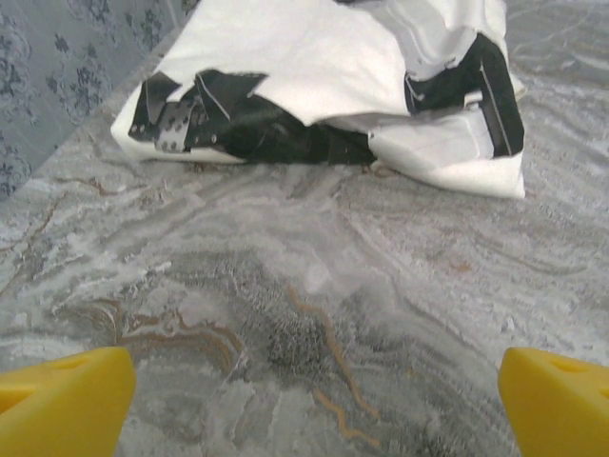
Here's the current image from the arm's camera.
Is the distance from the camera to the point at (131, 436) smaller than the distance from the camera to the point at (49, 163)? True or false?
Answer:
true
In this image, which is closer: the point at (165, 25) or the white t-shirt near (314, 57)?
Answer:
white t-shirt near (314, 57)
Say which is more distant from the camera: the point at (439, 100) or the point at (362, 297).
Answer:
point at (439, 100)
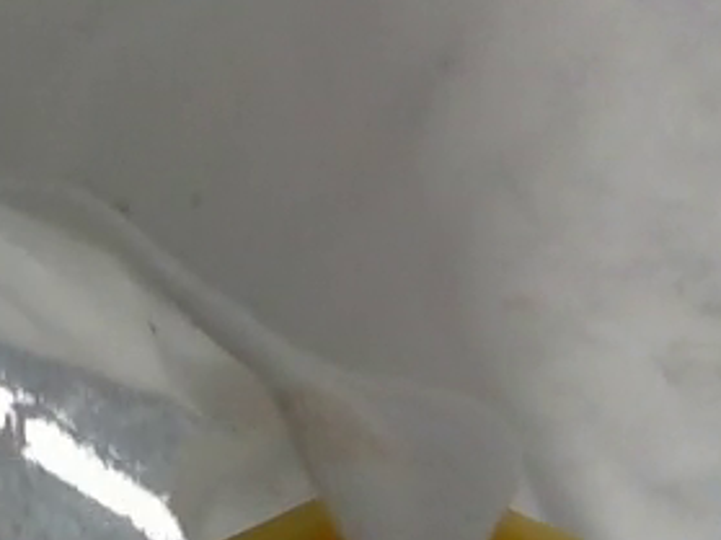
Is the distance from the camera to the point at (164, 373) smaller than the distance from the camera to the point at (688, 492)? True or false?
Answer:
true
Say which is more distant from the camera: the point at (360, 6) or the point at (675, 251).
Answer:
point at (675, 251)
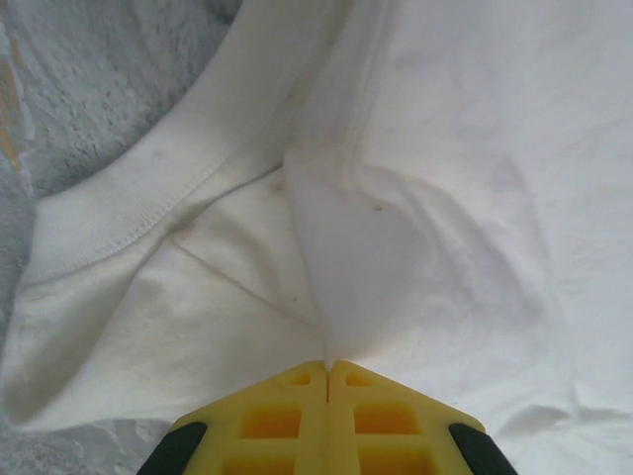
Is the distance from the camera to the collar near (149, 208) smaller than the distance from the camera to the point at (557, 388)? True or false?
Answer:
true
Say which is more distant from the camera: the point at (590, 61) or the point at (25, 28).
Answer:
point at (590, 61)
